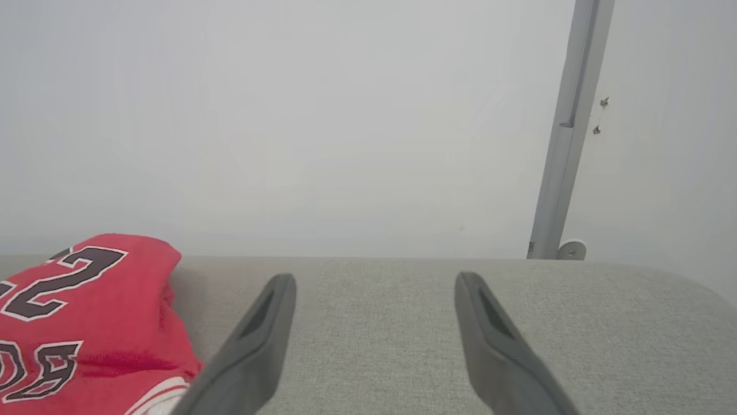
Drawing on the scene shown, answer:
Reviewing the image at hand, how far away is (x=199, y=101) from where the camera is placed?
1.600 feet

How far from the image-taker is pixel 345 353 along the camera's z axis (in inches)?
11.82

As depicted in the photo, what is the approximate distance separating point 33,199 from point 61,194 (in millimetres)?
49

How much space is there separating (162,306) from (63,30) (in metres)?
0.388

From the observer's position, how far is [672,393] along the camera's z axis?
0.885 feet

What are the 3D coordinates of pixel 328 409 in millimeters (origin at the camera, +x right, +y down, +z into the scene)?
(-27, 134, 257)

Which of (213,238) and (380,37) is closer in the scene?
(380,37)

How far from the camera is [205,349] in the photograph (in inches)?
11.91

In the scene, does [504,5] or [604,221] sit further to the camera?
[604,221]

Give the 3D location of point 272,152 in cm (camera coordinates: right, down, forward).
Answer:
(-12.6, -7.2, 51.5)

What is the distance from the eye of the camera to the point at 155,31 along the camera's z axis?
450 millimetres

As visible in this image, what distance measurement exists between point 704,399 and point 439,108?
0.367 m

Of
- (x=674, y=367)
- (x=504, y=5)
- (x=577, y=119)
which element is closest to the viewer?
(x=674, y=367)

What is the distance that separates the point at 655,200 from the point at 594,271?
0.847 ft

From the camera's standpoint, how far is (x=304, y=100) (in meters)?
0.482

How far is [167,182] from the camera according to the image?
0.543m

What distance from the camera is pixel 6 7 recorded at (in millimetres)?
439
